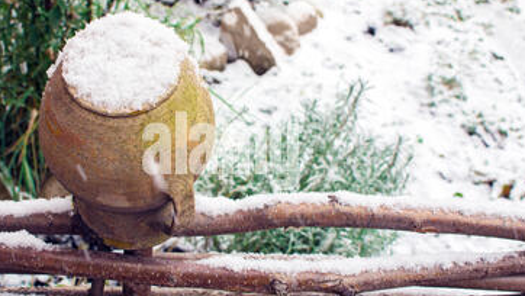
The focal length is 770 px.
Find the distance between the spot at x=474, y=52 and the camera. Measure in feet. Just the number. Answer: 7.4
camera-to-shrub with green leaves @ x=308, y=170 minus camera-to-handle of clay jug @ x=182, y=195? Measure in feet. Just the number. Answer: 2.9
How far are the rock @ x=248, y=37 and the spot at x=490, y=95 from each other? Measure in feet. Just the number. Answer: 2.3
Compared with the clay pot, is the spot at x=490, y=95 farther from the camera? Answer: yes
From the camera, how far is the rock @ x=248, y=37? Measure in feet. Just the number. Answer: 7.3
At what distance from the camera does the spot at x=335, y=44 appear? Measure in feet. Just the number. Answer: 7.7
